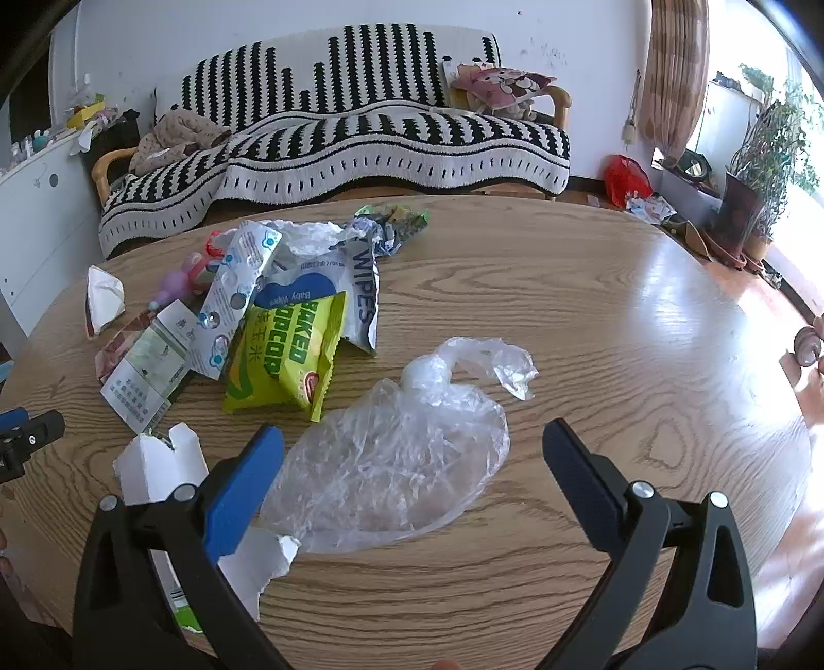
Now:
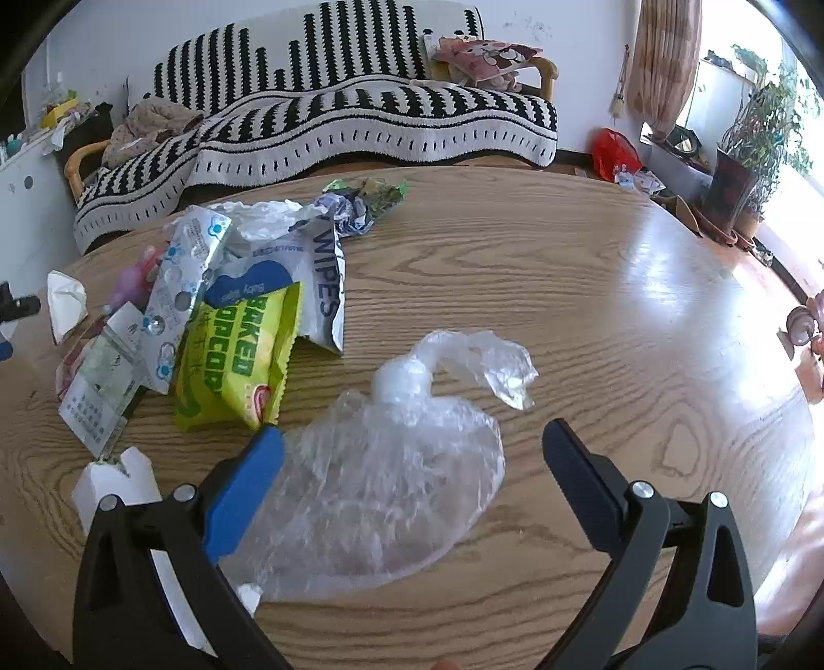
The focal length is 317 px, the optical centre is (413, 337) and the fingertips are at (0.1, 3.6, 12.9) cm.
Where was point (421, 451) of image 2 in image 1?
[442, 428]
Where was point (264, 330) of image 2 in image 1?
[315, 328]
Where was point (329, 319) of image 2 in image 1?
[366, 324]
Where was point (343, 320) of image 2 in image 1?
[376, 327]
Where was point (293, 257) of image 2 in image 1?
[336, 272]
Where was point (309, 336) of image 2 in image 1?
[349, 338]
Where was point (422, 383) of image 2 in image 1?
[443, 375]
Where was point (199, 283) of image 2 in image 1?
[253, 287]
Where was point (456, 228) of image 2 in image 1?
[472, 253]
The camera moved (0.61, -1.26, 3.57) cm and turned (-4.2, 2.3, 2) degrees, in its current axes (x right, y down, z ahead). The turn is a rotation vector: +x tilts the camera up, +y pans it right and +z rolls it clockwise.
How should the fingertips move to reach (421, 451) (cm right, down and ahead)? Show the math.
In image 1: (442, 428)
Lens distortion: small
Without the rotation = (442, 428) rotated by (4.2, -2.3, -2) degrees = (431, 402)
Shift in y = 402 - 451 = -49 px
Pixels from centre = 402 - 337 = 65 px
Depth = (focal length * move down - pixels from centre * move ahead) / shift = (317 * (-1.26) - 65 * 3.57) / (-49) = (-399.42 - 232.05) / (-49) = -631.47 / (-49) = 12.9 cm
Right of the camera ~ 0.3 cm
Down from the camera ~ 4.8 cm
From the fingertips = (right, down, depth) - fingertips = (0.3, 4.8, 12.9) - (0.1, 3.6, 12.9) = (0.2, 1.2, 0.0) cm
Is that point where the fingertips would close? maybe
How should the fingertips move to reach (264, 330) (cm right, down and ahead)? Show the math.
In image 1: (315, 328)
Lens distortion: too large to triangulate
Estimated depth ~ 13.6 cm
Right of the camera ~ -7.0 cm
Down from the camera ~ -0.4 cm
From the fingertips = (right, down, depth) - fingertips = (-7.0, -0.4, 13.6) - (0.1, 3.6, 12.9) = (-7.1, -4.0, 0.7) cm
Is that point where the fingertips would close? no
